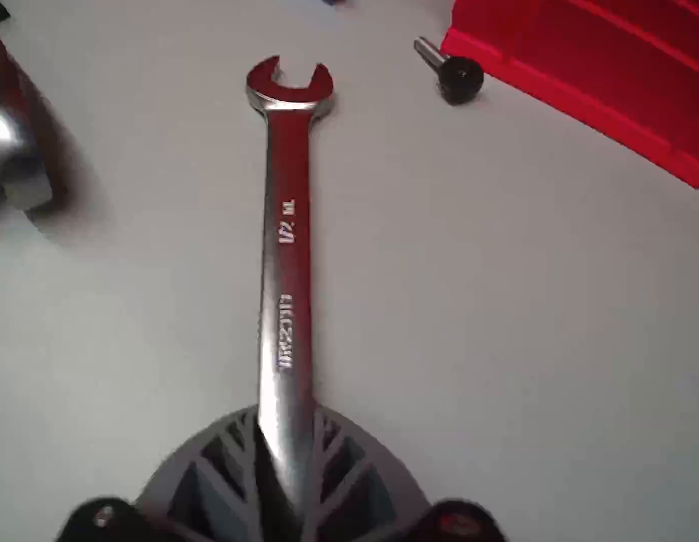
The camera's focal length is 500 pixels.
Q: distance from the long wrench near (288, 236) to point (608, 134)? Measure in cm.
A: 12.0
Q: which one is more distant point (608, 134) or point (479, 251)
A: point (608, 134)
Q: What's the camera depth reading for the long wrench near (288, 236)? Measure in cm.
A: 13.4
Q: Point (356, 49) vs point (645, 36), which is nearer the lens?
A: point (645, 36)
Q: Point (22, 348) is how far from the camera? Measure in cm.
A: 11.5
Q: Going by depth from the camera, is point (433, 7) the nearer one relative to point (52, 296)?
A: No
